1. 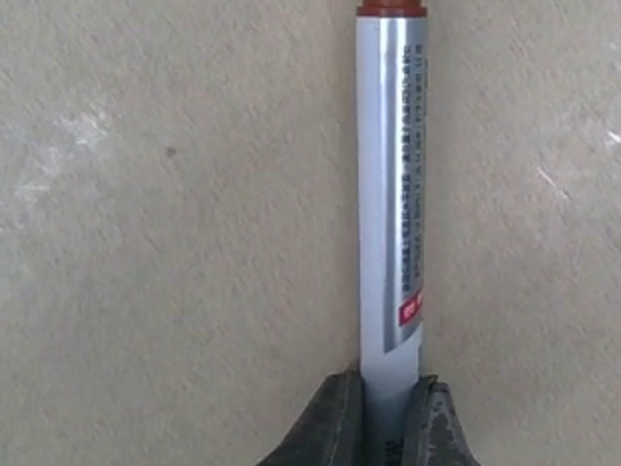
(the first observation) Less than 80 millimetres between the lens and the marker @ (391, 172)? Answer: No
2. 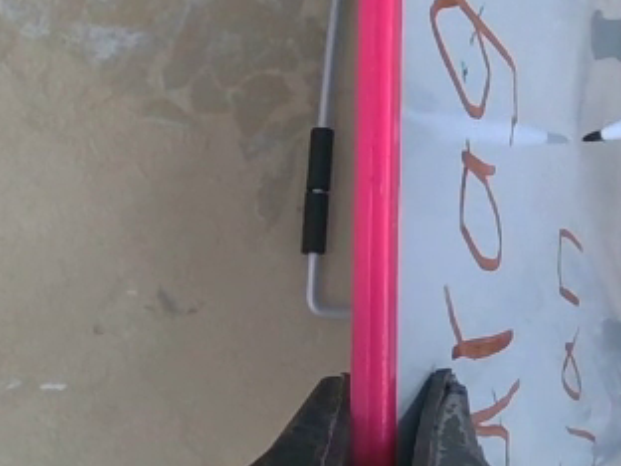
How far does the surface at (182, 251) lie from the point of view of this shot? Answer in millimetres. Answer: 361 millimetres
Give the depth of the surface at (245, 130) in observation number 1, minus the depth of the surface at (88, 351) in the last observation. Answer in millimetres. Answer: -210 millimetres
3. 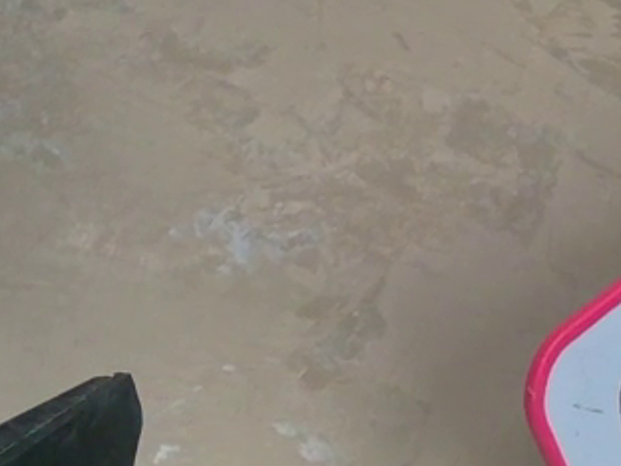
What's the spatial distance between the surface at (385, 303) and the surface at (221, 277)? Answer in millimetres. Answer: 89 millimetres
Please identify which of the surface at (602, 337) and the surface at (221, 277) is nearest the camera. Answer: The surface at (602, 337)
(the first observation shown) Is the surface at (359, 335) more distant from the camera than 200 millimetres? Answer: No
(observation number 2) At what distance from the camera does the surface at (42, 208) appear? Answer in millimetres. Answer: 351 millimetres
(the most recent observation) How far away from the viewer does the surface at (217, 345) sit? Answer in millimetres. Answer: 450 millimetres
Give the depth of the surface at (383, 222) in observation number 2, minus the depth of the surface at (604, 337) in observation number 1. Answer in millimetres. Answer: -26 millimetres
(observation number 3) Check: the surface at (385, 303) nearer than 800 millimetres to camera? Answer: Yes
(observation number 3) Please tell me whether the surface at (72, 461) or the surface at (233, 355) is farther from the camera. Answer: The surface at (233, 355)
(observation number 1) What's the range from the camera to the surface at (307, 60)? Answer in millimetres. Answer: 137 millimetres
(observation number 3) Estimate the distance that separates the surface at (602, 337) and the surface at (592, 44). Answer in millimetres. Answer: 326 millimetres
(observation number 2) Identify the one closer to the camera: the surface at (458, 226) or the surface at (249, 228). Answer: The surface at (458, 226)
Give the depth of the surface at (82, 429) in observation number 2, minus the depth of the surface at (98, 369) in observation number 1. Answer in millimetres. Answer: 195 millimetres
